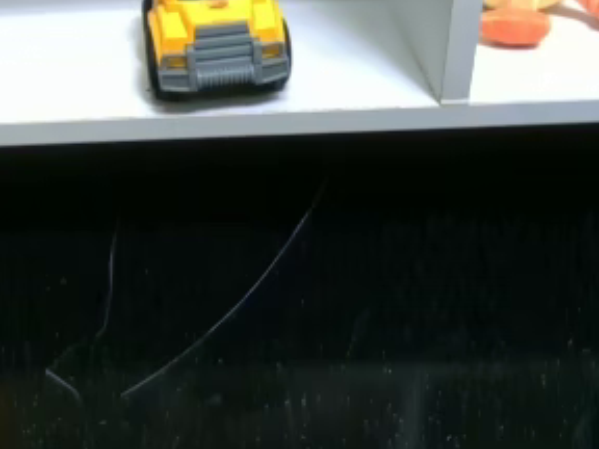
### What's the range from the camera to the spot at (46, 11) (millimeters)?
about 401 millimeters

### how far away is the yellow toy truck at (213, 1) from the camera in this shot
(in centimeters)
about 28.0 centimeters

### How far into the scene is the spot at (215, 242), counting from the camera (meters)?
about 0.376 meters

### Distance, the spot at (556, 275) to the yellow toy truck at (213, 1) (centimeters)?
about 21.8 centimeters

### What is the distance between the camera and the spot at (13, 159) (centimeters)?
about 44.4 centimeters

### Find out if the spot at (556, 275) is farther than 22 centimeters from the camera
yes

